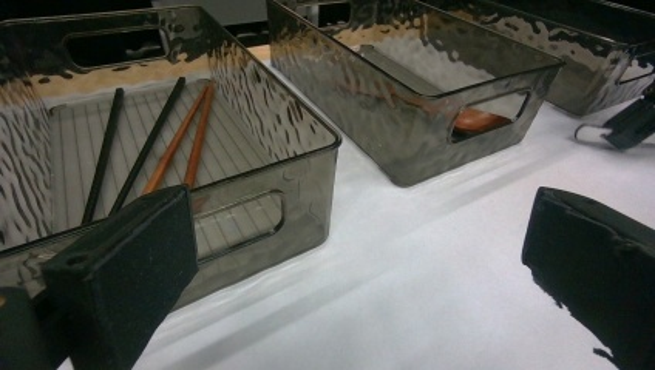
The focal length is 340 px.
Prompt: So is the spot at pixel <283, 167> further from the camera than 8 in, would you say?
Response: No

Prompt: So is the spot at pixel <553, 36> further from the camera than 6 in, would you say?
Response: Yes

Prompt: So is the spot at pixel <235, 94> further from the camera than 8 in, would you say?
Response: Yes

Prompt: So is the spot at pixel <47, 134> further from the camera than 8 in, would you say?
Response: Yes

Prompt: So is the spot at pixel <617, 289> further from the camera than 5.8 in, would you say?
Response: No

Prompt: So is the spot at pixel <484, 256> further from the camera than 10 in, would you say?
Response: No

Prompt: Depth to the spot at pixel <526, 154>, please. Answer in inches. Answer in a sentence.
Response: The camera sees the spot at pixel <526, 154> at a depth of 11.8 in.

